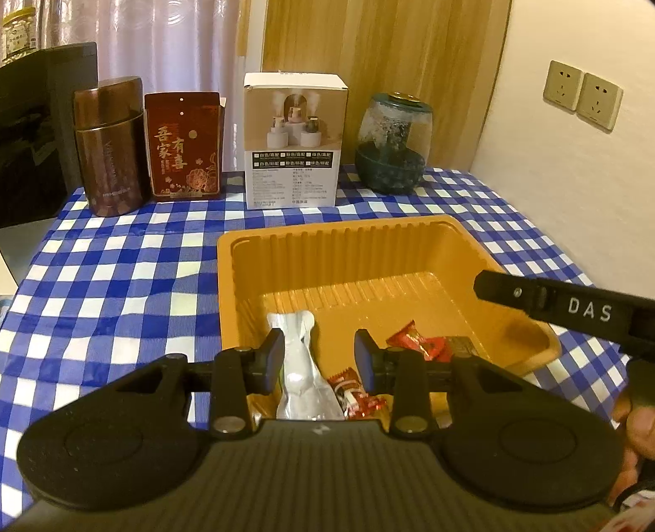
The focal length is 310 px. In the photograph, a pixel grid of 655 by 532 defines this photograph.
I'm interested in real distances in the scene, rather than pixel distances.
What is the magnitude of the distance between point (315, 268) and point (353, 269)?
4.4 cm

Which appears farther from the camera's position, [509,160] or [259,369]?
[509,160]

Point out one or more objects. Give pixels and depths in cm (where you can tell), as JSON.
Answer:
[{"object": "brown cylindrical tin", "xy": [109, 149], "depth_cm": 32.9}, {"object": "white printed carton", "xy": [294, 141], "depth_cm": 39.1}, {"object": "silver foil snack pouch", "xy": [299, 371], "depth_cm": 23.4}, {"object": "green-based glass jar", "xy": [393, 141]}, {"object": "blue-and-white checked tablecloth", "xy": [119, 279], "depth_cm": 30.0}, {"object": "ribbed orange plastic tray", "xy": [412, 245], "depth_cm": 35.5}]

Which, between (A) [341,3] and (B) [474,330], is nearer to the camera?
(B) [474,330]

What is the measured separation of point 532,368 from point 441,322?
126 millimetres

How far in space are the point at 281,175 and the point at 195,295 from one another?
0.21 m

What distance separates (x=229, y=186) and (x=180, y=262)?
7.88 inches

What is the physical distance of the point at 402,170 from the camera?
1.600 feet

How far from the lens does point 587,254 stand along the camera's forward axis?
426 mm

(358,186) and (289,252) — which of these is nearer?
(289,252)

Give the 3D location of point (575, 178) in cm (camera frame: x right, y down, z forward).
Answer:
(46.4, -16.0, 42.6)

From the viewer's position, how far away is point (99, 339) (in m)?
0.23

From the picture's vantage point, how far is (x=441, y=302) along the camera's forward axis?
0.34 meters

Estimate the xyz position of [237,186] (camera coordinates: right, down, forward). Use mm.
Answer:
(-150, -133, 493)

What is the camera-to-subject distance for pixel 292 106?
0.36 m

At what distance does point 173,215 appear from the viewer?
40.7cm

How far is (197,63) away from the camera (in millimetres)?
984

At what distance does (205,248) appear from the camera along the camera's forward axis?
1.191ft
